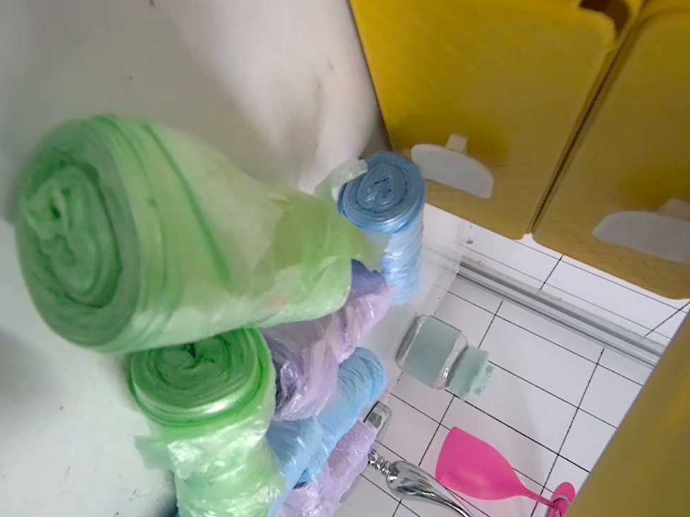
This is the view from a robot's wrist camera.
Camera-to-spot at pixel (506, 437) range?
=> approx. 841 mm
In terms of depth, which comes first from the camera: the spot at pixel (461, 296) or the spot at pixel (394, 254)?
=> the spot at pixel (394, 254)
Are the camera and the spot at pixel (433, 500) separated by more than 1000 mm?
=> no
